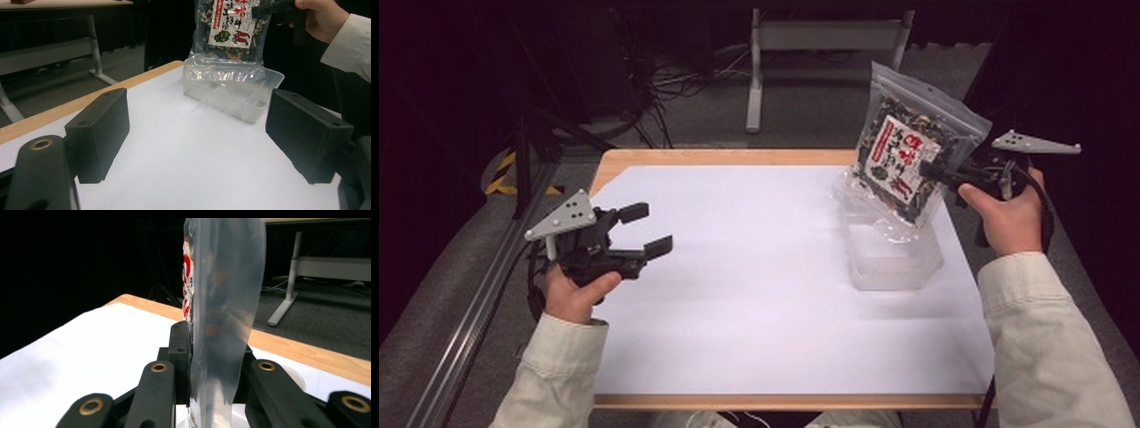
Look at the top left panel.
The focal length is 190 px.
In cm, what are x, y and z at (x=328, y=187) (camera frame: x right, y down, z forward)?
(24.5, 14.1, 32.3)

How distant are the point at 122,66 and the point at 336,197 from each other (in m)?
2.175

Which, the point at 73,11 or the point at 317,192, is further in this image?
the point at 73,11

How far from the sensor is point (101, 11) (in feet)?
3.705

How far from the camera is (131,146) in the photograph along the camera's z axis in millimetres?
355

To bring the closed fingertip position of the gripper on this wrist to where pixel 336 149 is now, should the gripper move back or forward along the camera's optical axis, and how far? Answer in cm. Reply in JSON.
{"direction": "back", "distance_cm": 3.3}

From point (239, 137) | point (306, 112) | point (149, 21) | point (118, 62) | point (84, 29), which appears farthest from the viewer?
point (118, 62)

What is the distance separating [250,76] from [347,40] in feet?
0.666

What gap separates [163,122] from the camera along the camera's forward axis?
424 mm

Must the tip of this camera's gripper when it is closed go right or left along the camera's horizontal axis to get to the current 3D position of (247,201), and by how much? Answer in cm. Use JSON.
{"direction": "right", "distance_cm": 8.9}

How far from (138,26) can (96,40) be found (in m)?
1.112

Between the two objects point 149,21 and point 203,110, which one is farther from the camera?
point 149,21

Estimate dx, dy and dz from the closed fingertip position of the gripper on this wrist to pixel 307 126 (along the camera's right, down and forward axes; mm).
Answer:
(48, 14, -26)

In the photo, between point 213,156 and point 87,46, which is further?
point 87,46

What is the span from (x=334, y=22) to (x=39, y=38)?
214.5cm

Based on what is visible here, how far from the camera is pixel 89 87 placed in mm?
1761

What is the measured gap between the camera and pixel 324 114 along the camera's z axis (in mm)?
81

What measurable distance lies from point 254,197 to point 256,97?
28.0cm

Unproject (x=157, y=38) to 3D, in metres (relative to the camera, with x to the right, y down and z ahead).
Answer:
(-0.223, -0.525, 1.483)

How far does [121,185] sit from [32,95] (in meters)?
1.740

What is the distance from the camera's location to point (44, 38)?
1.736 m

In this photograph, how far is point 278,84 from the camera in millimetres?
463

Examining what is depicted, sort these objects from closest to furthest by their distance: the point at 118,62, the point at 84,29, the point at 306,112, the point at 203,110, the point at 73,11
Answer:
1. the point at 306,112
2. the point at 203,110
3. the point at 73,11
4. the point at 84,29
5. the point at 118,62

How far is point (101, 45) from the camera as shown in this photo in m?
2.309

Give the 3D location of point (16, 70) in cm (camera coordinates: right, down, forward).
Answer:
(-122.2, -25.1, 135.9)

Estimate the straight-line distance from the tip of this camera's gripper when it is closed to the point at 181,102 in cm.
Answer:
38.9

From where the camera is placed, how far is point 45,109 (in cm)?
144.0
